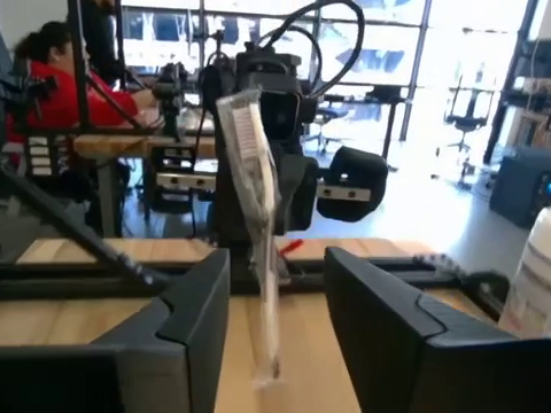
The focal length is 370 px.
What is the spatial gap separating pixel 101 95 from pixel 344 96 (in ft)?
11.06

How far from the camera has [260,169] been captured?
0.733 feet

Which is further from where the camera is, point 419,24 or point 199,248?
point 419,24

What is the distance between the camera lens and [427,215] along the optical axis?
10.101 feet

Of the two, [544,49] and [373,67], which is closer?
[544,49]

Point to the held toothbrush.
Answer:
[253, 172]

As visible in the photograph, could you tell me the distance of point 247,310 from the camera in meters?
0.52

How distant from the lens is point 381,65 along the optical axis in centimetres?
438.9

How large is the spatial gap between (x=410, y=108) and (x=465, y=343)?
192.99 inches

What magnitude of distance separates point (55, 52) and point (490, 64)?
4450 millimetres

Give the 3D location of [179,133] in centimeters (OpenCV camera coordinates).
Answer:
(-38.4, -29.1, 146.8)

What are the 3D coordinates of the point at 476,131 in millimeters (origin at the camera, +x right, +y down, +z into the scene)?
(2278, -855, 4389)

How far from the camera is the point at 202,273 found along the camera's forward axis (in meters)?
0.09

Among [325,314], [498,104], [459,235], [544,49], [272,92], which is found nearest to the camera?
[272,92]

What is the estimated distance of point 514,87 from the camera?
3.72 m

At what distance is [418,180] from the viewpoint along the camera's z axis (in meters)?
3.94

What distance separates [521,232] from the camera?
2.90 m

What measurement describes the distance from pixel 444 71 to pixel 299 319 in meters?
4.67
